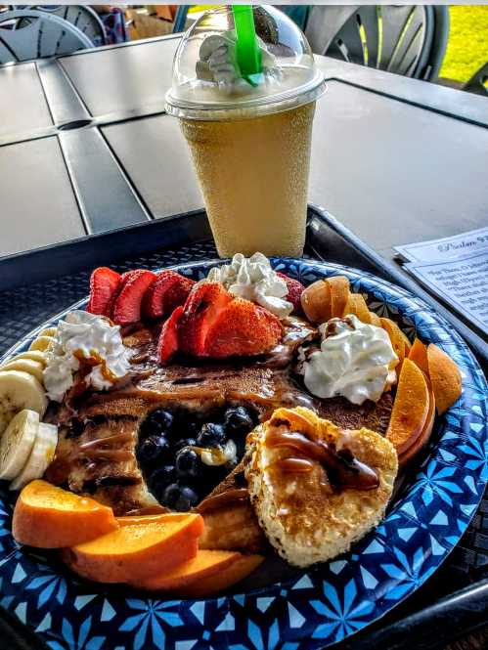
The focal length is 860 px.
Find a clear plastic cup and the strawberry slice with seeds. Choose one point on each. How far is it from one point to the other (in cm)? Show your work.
Clear plastic cup: at (248, 130), depth ≈ 51.6 cm
Strawberry slice with seeds: at (243, 330), depth ≈ 46.9 cm
Gap in the image plane ≈ 12.0 cm
Depth gap = 51.6 − 46.9 = 4.7 cm
Distance = √(gap in the image plane² + depth gap²) = √(12.0² + 4.7²) = 12.9 cm
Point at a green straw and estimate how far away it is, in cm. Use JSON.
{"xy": [246, 43], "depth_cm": 49.7}
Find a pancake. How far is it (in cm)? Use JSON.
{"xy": [181, 390], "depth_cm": 45.5}
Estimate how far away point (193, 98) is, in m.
0.521
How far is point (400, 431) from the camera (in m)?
0.425
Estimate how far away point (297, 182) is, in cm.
56.2
